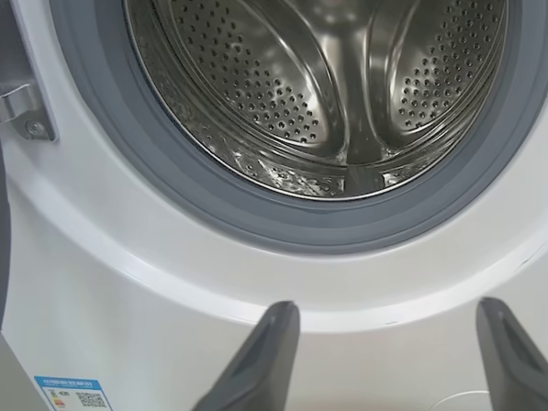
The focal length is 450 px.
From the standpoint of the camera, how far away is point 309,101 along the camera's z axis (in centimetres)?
70.0

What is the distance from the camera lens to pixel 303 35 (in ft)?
2.16

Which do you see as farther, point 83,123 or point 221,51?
point 221,51

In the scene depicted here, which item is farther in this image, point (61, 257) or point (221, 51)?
point (221, 51)

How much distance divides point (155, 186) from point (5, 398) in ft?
1.52

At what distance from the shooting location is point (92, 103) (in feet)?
1.20

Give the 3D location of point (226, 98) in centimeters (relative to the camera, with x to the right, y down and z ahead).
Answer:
(-6.4, -15.5, 72.7)

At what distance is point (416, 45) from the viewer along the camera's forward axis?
60.6 centimetres

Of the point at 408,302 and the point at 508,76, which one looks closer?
the point at 508,76

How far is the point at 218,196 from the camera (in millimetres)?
395

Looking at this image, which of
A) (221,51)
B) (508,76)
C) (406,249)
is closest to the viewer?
(508,76)

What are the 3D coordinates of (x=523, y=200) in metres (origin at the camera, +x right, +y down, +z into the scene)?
(0.205, -0.007, 0.342)

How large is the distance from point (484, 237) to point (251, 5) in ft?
1.51

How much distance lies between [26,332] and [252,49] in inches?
17.67

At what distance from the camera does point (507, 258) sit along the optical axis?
365 mm

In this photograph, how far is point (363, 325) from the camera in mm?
412

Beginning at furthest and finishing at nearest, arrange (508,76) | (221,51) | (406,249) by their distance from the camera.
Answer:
(221,51), (406,249), (508,76)

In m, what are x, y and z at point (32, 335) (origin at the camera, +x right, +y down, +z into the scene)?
(-0.226, 0.126, 0.475)

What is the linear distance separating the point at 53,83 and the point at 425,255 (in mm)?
308

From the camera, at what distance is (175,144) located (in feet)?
1.34

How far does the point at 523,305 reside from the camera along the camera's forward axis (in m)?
0.37

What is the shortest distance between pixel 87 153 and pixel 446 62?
450 mm

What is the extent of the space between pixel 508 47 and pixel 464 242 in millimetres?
159
